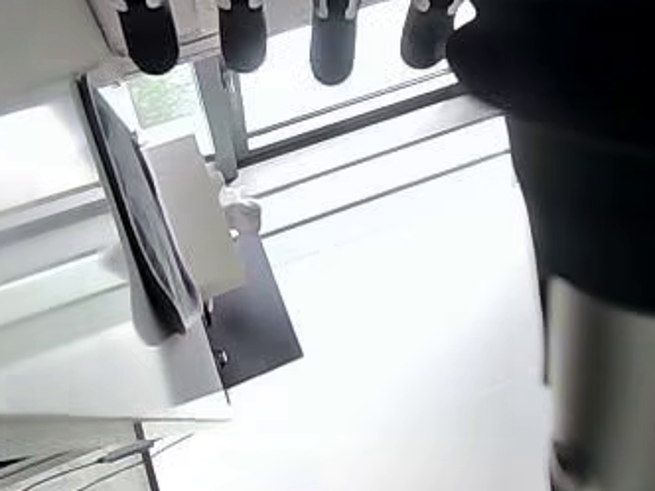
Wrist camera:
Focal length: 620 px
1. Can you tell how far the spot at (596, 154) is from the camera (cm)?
6
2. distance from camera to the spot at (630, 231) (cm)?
7
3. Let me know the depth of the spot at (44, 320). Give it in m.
0.22
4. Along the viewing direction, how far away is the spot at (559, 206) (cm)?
7
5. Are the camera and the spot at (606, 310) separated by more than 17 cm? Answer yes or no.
no
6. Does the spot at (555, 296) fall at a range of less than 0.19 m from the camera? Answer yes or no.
yes
